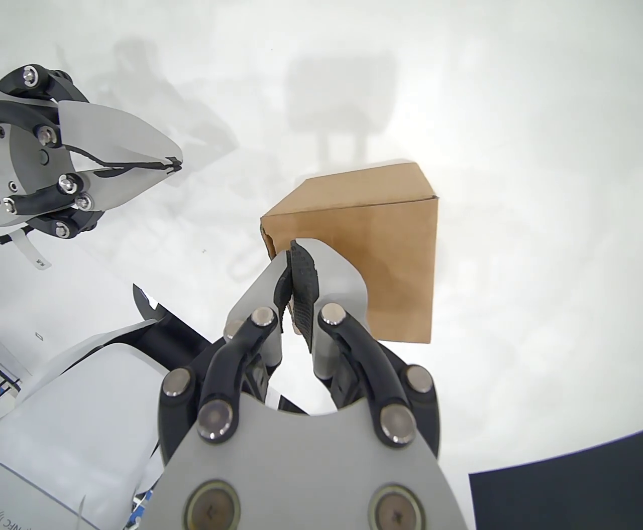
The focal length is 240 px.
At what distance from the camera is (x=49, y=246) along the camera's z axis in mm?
1388

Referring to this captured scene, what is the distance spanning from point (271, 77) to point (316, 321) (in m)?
0.168

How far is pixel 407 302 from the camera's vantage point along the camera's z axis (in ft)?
0.382

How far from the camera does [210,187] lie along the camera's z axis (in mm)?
216

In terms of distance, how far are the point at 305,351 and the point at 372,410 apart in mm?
244

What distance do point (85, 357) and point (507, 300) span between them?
1.779 ft

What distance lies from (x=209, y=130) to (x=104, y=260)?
0.240 metres

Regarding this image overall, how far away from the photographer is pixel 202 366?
0.075 meters

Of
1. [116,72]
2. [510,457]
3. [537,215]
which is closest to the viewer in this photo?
[537,215]

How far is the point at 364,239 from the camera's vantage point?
107 mm

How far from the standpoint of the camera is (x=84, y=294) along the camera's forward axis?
1.518 meters

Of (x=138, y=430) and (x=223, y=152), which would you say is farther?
(x=138, y=430)

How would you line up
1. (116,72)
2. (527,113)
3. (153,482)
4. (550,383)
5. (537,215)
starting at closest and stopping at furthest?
(527,113) < (537,215) < (116,72) < (550,383) < (153,482)

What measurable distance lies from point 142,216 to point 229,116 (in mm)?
151

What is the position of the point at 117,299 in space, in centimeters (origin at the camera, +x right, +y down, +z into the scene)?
(-117.3, 24.8, 144.8)

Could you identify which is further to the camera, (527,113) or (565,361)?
(565,361)

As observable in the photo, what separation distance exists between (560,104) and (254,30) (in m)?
0.192

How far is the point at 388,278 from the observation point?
0.113m

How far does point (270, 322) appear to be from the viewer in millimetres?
81

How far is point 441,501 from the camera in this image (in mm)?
48

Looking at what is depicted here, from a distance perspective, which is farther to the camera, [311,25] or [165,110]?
[165,110]

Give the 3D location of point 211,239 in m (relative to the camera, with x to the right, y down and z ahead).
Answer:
(-0.101, -0.019, 0.244)

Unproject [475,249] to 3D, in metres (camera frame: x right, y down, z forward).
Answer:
(0.126, -0.007, 0.178)
